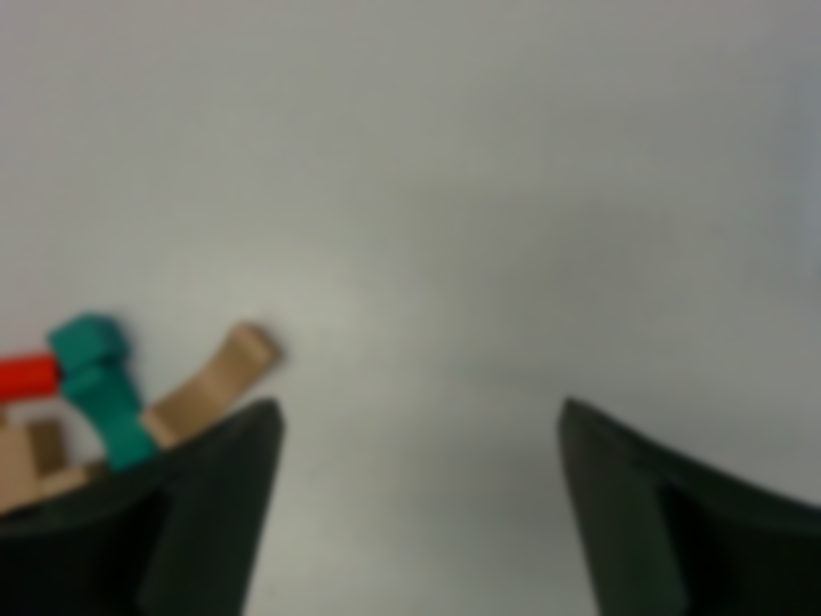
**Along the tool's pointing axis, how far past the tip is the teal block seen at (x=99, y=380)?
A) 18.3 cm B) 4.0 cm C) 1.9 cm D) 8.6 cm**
D)

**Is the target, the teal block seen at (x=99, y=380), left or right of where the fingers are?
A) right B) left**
B)

